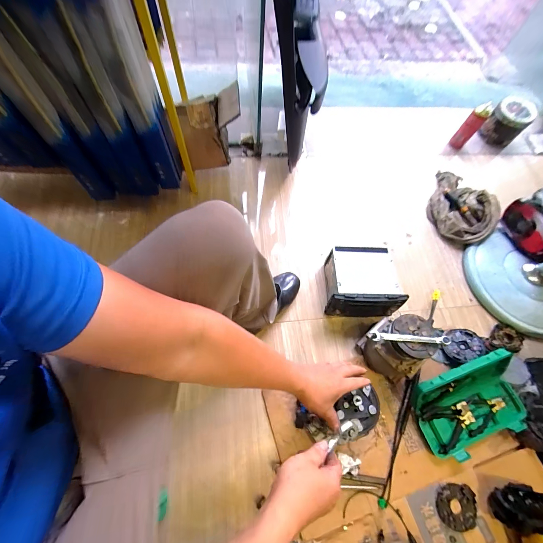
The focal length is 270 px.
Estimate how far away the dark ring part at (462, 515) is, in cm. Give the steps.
Edges: (456, 483), (456, 531)
True size ≈ 11.6 cm
Size in the image = 531 - 483 = 48 px
Depth = focal length * true size / size in the image = 270 * 11.6 / 48 = 65.2 cm
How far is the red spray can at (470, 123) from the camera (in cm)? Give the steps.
Edges: (491, 102), (451, 148)
True size ≈ 27.0 cm
Size in the image = sqrt((491 - 451)^2 + (148 - 102)^2) = 61 px
Depth = focal length * true size / size in the image = 270 * 27.0 / 61 = 119.5 cm
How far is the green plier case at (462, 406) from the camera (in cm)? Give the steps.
Edges: (422, 436), (518, 395)
True size ≈ 27.1 cm
Size in the image = sqrt((518 - 422)^2 + (436 - 395)^2) = 104 px
Depth = focal length * true size / size in the image = 270 * 27.1 / 104 = 70.4 cm
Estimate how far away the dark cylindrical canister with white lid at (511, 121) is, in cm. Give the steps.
Edges: (484, 141), (529, 100)
True size ≈ 28.0 cm
Size in the image = sqrt((529 - 484)^2 + (141 - 100)^2) = 61 px
Depth = focal length * true size / size in the image = 270 * 28.0 / 61 = 123.9 cm
